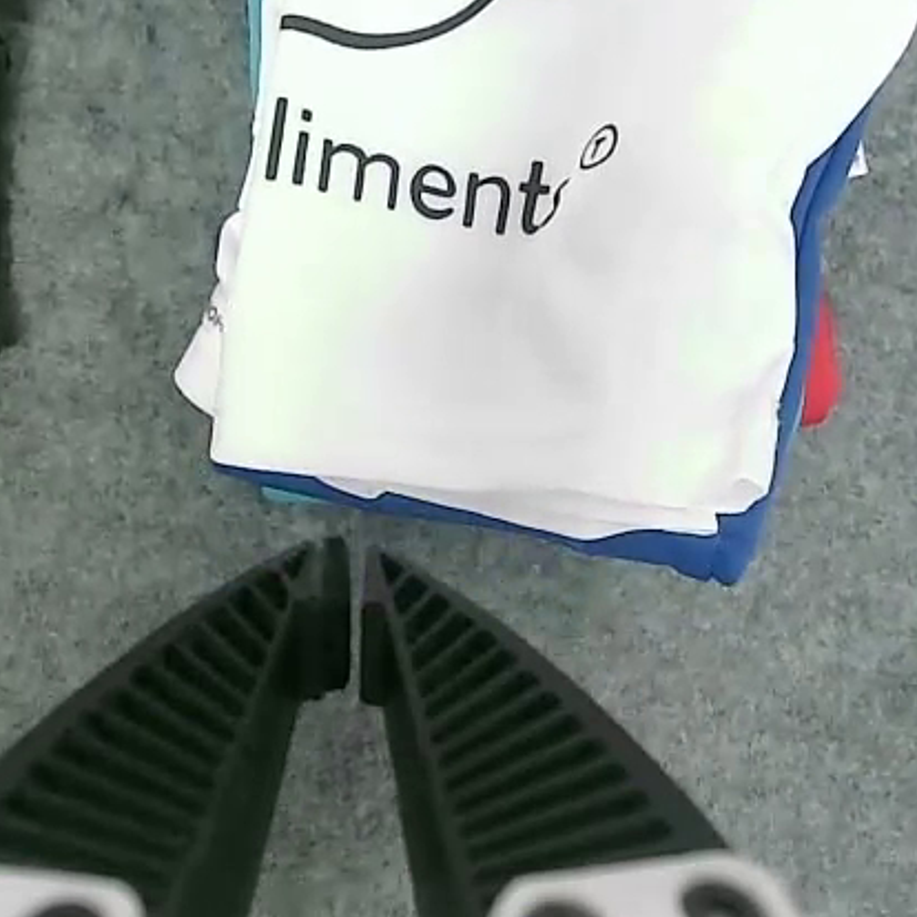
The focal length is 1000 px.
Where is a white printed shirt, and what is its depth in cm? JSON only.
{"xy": [561, 207], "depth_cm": 23.0}
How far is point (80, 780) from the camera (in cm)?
8.6
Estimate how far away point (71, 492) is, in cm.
26.7
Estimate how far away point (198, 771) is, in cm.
9.1
